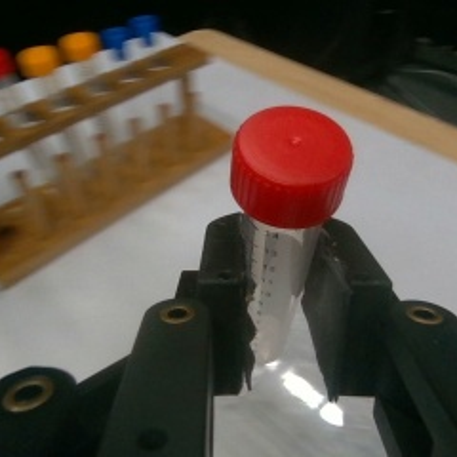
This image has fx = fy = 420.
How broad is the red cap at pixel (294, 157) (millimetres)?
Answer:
Approximately 17 millimetres
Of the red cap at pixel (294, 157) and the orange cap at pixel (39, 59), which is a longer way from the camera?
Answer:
The orange cap
